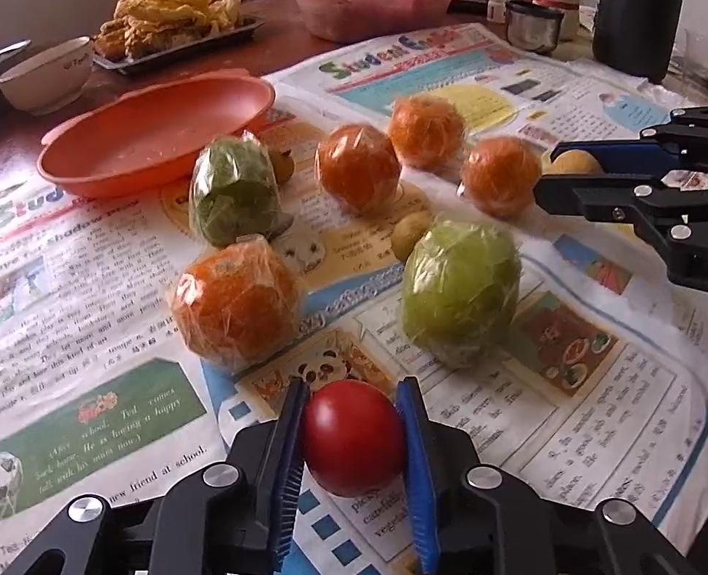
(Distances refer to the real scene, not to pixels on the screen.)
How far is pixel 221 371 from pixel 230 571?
90 millimetres

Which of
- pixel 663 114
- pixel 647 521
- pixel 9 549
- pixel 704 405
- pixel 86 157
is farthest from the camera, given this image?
pixel 663 114

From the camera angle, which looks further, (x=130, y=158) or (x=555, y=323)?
(x=130, y=158)

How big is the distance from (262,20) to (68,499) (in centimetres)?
54.4

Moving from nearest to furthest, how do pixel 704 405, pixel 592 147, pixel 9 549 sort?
pixel 9 549
pixel 704 405
pixel 592 147

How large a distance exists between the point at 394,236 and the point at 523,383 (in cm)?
7.6

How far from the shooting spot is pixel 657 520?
10.0 cm

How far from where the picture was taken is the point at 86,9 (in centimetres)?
93.0

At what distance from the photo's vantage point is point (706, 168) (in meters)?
0.15

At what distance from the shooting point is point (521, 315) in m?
0.16

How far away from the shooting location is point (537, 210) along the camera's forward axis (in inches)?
8.40

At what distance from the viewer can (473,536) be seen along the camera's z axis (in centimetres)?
6.7

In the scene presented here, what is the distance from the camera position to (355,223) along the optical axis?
0.675 ft

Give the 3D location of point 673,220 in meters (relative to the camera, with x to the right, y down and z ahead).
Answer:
(0.105, -0.022, 0.119)

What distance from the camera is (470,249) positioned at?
13.2 centimetres

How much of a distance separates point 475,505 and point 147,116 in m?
0.32

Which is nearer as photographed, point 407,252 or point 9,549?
point 9,549

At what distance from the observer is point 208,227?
170mm

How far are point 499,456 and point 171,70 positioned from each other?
46.9cm

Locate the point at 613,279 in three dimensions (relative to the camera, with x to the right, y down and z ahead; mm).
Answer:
(117, -3, 178)

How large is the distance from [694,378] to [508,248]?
0.309ft

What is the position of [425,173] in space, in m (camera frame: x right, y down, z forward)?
(0.039, -0.062, 0.235)

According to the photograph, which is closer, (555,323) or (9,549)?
(9,549)
